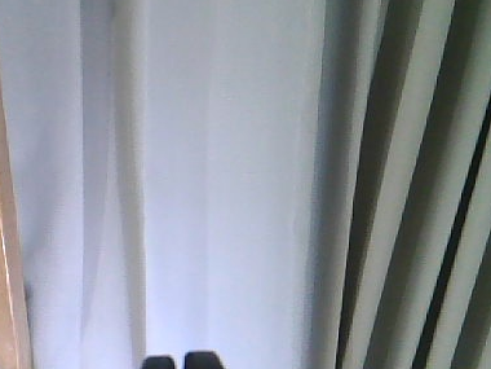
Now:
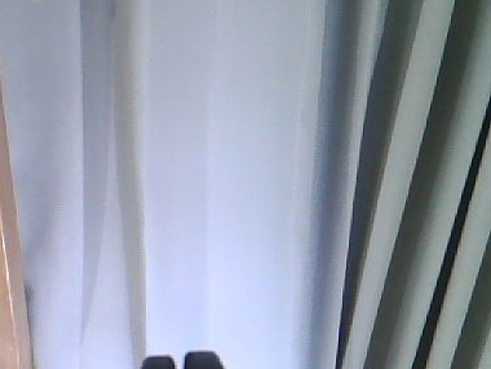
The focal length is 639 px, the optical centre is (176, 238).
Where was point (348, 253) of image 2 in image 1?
[348, 252]
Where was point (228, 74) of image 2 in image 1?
[228, 73]
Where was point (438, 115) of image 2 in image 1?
[438, 115]
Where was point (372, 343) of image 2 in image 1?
[372, 343]
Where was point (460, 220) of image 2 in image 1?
[460, 220]
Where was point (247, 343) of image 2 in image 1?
[247, 343]
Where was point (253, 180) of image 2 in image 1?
[253, 180]
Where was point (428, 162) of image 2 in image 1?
[428, 162]
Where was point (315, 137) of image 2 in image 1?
[315, 137]
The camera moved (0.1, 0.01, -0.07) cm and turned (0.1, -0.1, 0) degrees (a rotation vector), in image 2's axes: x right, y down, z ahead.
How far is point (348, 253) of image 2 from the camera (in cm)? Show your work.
Match in image 1: (348, 252)
Lens distortion: small
With the camera's turn undone = (348, 252) rotated by (-0.1, 0.1, 0) degrees = (349, 253)
Parallax in x = 349 - 348 = 1 px, too small to triangulate
Estimated depth ~ 104.4 cm
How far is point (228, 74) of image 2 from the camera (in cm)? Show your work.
Match in image 1: (228, 73)
Lens distortion: small
With the camera's turn undone = (228, 73) rotated by (-0.1, 0.1, 0) degrees = (229, 74)
Parallax in x = 229 - 228 = 1 px, too small to triangulate
Estimated depth ~ 81.8 cm
